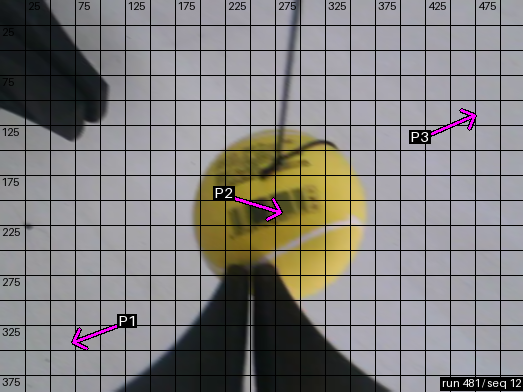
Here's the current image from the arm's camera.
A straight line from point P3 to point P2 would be 22.8 cm long.
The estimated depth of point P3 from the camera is 28.7 cm.
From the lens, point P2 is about 11.5 cm away.
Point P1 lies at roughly 20.3 cm from the camera.
